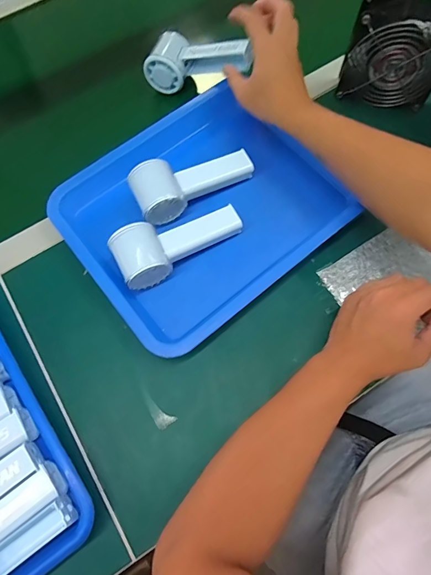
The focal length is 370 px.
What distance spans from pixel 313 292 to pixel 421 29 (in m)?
0.318

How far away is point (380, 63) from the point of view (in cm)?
45.9

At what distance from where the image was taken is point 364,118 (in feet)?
1.720

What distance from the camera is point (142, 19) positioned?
28.51 inches

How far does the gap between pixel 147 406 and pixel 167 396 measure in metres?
0.023

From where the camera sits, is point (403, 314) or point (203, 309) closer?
point (403, 314)

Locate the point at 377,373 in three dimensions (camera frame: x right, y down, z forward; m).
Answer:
(0.154, 0.082, 0.347)

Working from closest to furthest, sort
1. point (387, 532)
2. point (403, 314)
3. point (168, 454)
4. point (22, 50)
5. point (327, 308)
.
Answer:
point (387, 532), point (403, 314), point (168, 454), point (327, 308), point (22, 50)

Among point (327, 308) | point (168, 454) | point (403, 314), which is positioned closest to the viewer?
point (403, 314)

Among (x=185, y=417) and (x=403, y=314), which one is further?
(x=185, y=417)

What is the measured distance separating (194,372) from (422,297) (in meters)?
0.239

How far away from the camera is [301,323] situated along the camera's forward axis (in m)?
0.408

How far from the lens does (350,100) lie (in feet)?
1.691

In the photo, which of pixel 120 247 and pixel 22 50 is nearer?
pixel 120 247

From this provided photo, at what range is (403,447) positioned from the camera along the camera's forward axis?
400 mm

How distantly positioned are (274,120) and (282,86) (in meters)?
0.037

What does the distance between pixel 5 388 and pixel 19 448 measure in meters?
0.065

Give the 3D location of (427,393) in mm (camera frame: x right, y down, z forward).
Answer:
(308, 155, 533)

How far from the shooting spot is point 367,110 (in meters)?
0.516

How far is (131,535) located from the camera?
0.353 meters

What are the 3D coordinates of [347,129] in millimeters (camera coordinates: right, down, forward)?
(144, -172, 398)

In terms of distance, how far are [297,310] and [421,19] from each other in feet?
1.149

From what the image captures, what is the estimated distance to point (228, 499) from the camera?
31.3cm
